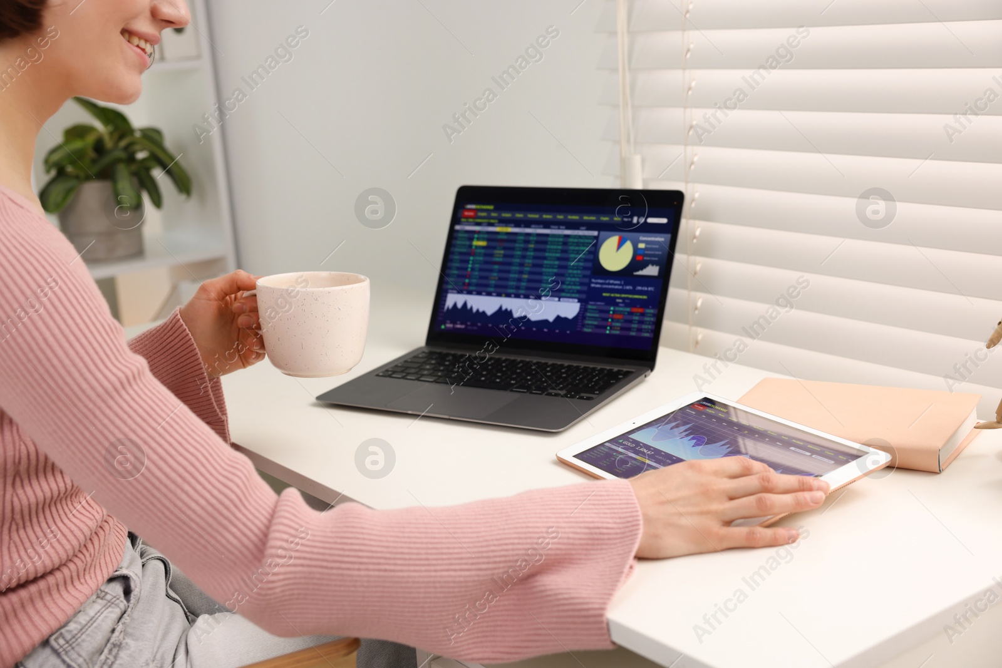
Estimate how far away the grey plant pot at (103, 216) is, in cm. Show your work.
Edge pixels: (58, 217), (144, 217)
Physical size: about 20.8 cm
Apparent size = 144 - 58 = 86 px
Focal length: about 830 px
Distance = focal length * physical size / apparent size = 830 * 20.8 / 86 = 200.7 cm
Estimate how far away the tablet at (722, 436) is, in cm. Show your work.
Edge pixels: (561, 451), (881, 468)
Physical size: about 32.6 cm
Apparent size = sqrt((881 - 561)^2 + (468 - 451)^2) = 320 px
Distance = focal length * physical size / apparent size = 830 * 32.6 / 320 = 84.6 cm
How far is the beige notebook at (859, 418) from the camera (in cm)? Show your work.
Edge pixels: (738, 400), (977, 420)
Physical size: about 25.5 cm
Apparent size = sqrt((977 - 738)^2 + (420 - 400)^2) = 240 px
Distance = focal length * physical size / apparent size = 830 * 25.5 / 240 = 88.2 cm
